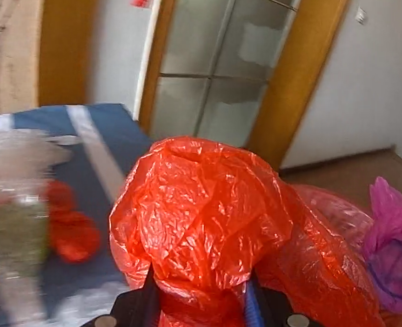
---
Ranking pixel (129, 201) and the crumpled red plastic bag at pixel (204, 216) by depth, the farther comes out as pixel (129, 201).
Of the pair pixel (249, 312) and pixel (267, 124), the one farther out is pixel (267, 124).
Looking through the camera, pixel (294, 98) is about 1.57 metres away.
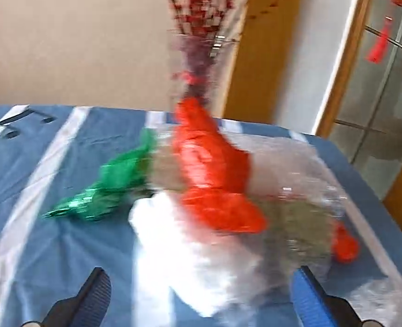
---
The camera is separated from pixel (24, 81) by 0.78 metres.
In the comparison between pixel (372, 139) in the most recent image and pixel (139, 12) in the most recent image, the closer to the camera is pixel (139, 12) in the most recent image.
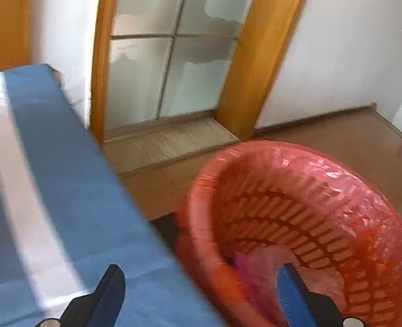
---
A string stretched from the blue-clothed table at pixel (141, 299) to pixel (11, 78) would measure 0.35 metres.
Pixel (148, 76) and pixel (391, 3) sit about 2.22 metres from each other.
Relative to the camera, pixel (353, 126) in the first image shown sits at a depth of 2.15 metres.
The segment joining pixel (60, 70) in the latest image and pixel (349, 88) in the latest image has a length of 2.46 metres.
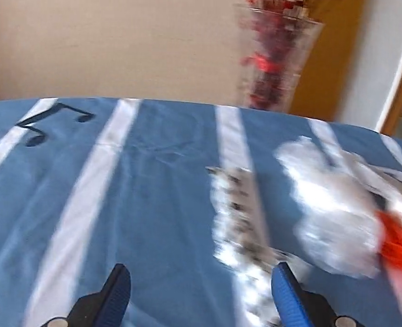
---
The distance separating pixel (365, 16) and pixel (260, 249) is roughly 0.76 metres.
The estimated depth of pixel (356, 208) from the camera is 0.19 metres.
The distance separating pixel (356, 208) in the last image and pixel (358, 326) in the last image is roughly 0.15 metres.
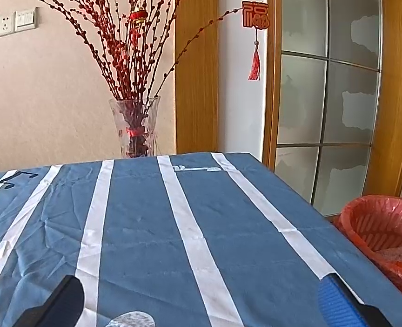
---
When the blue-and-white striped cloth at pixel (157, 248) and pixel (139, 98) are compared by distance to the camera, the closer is the blue-and-white striped cloth at pixel (157, 248).
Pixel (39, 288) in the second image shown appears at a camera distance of 0.18 metres.
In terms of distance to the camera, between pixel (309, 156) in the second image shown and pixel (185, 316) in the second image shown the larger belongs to pixel (309, 156) in the second image shown.
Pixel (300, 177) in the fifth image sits 1.63 metres from the camera.
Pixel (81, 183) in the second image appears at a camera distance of 0.30 metres.
